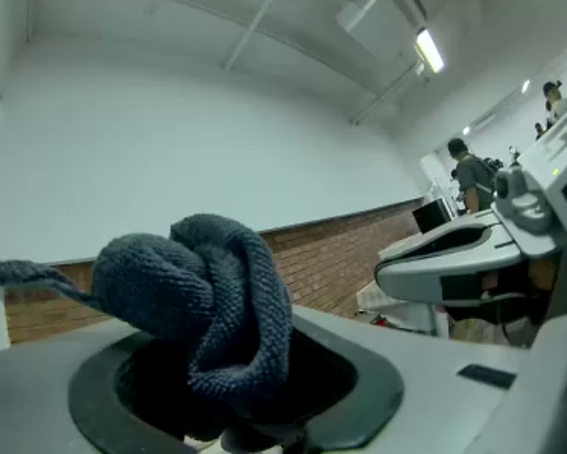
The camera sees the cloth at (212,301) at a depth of 8cm.
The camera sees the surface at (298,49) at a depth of 210cm.
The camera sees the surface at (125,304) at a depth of 7cm.
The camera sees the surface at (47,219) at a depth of 66cm.
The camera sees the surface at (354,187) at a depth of 248cm.
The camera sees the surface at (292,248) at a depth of 175cm.
